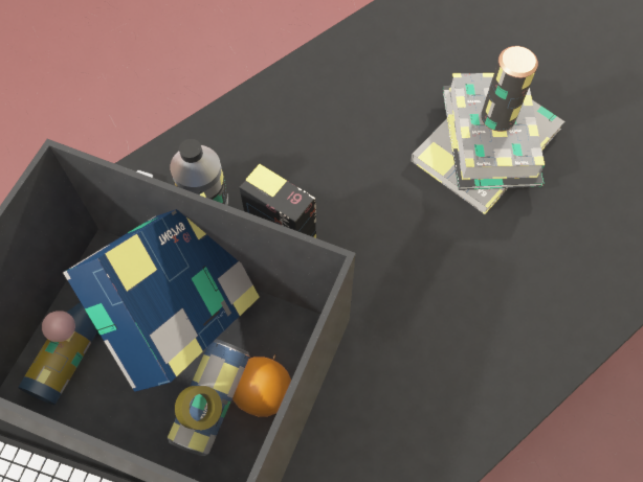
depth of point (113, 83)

207 cm

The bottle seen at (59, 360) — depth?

96 cm

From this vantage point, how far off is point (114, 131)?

200 cm

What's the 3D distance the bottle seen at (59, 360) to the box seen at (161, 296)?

21 cm

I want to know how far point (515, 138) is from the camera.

110 cm

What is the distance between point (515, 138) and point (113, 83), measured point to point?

133 cm

